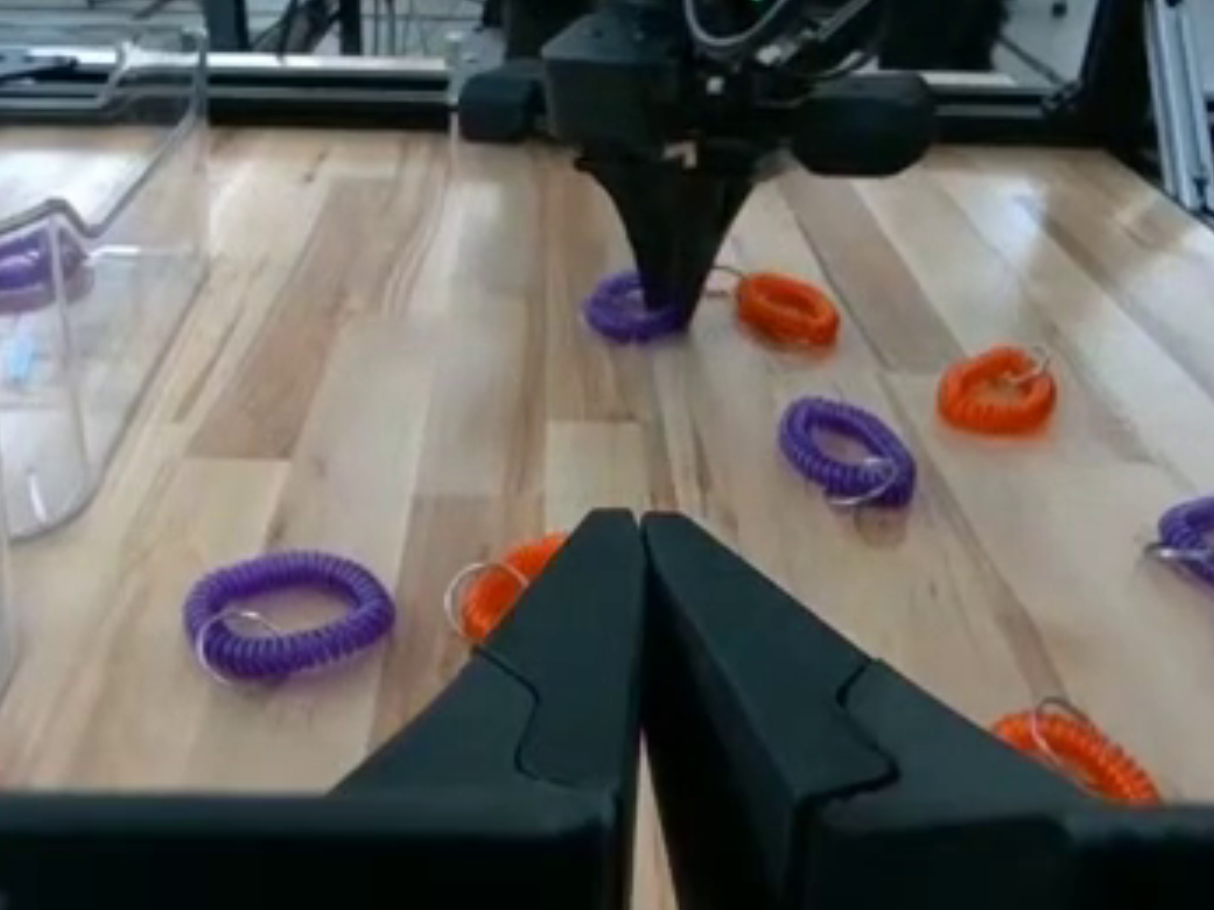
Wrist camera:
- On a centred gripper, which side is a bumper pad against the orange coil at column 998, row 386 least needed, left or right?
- left
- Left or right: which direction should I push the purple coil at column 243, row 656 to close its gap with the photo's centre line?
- right
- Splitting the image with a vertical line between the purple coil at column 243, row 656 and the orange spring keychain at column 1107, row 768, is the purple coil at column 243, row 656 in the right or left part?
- left
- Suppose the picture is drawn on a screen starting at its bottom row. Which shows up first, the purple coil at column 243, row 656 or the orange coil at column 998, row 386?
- the purple coil
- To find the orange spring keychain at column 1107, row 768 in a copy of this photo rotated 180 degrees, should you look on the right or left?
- left
